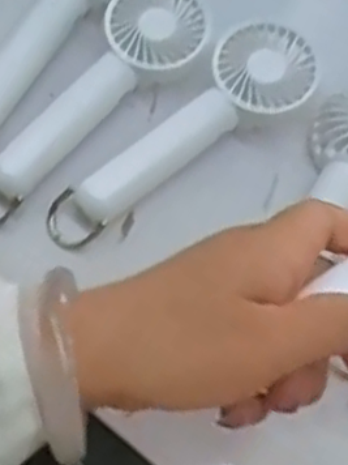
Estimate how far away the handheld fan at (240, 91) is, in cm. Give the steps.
Edge pixels: (47, 217), (312, 50)
Actual size ≈ 16.3 cm
Size in pixels = sqrt((312 - 47)^2 + (217 - 50)^2) = 313 px
Focal length ≈ 840 px
Distance = focal length * actual size / size in pixels = 840 * 16.3 / 313 = 43.7 cm
